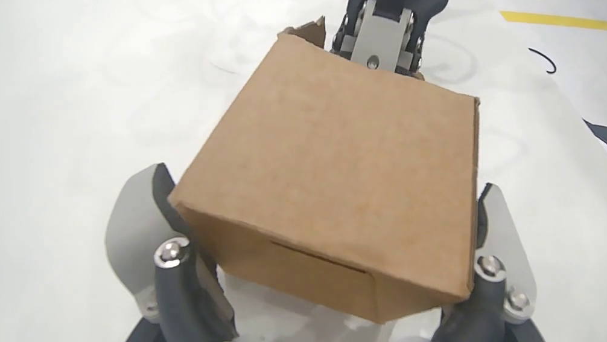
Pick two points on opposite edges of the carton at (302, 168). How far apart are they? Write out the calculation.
Real span ≈ 8.1 cm
Opposite edges: (209, 136), (474, 228)
Span in pixels = √((474 − 209)² + (228 − 136)²) = 281 px
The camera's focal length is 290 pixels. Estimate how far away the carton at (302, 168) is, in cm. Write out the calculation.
Depth = focal length × real span ÷ span in pixels = 290 × 8.1 ÷ 281 = 8.4 cm
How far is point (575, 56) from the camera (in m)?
1.400
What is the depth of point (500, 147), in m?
0.213
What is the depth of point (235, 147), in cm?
8.4
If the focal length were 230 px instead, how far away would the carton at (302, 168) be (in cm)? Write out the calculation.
Depth = focal length × real span ÷ span in pixels = 230 × 8.1 ÷ 281 = 6.6 cm
